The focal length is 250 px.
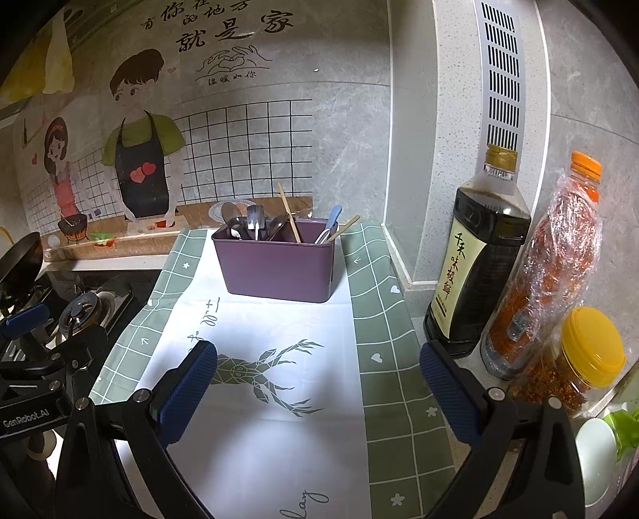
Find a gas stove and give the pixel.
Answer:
(86, 307)

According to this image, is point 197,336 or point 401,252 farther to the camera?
point 401,252

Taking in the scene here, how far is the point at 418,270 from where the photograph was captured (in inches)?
12.94

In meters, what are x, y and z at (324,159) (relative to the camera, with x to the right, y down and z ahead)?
(0.011, -0.208, 0.424)

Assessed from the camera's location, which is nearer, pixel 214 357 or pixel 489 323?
pixel 214 357

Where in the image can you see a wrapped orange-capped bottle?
[547,271]

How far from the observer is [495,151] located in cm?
16.4

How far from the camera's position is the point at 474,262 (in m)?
0.207

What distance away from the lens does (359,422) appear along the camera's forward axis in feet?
0.737

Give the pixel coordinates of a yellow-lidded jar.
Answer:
(579, 359)

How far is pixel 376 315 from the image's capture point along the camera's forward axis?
351 mm

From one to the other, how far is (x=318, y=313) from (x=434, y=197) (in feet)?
0.762

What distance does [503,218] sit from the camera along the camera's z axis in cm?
16.9

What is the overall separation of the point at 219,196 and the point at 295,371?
37.4 centimetres

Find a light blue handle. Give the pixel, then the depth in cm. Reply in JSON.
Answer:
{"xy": [333, 221], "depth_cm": 38.0}

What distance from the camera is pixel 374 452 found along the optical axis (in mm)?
192

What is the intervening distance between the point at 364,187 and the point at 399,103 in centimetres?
18.1

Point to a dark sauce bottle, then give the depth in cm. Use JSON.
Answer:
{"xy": [477, 259], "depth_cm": 20.3}

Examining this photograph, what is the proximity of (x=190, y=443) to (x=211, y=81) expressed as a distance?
56.1 centimetres

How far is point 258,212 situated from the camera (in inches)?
15.39

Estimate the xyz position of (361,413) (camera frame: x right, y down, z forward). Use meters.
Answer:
(0.047, 0.156, 0.234)

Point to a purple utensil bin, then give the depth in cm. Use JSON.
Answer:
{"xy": [277, 267], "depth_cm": 35.7}

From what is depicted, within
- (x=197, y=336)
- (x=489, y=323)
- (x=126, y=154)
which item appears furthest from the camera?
(x=126, y=154)
